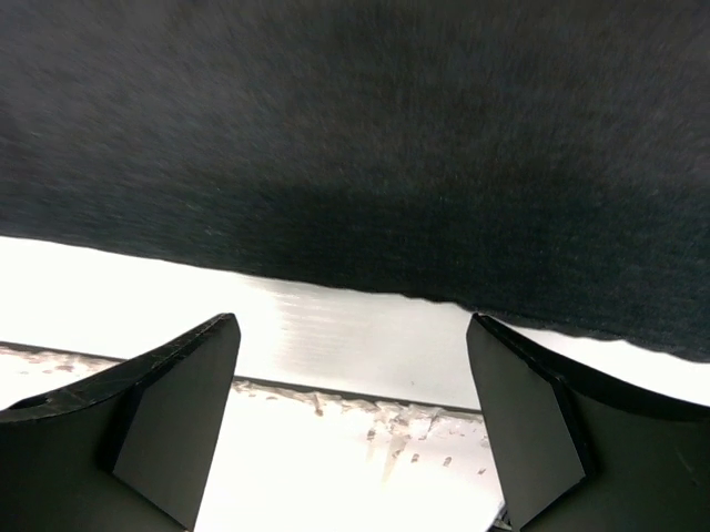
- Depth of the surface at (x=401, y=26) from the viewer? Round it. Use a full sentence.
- Measured from the camera, the surface at (x=401, y=26) is 12cm away.
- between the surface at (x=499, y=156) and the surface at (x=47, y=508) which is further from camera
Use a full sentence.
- Comparing the surface at (x=499, y=156) with the surface at (x=47, y=508), the object at greater depth is the surface at (x=499, y=156).
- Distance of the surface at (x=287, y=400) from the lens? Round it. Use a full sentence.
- Measured from the camera, the surface at (x=287, y=400) is 21cm away.
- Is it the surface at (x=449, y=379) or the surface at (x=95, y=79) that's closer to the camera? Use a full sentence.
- Depth-wise, of the surface at (x=449, y=379) and the surface at (x=95, y=79), the nearer is the surface at (x=95, y=79).
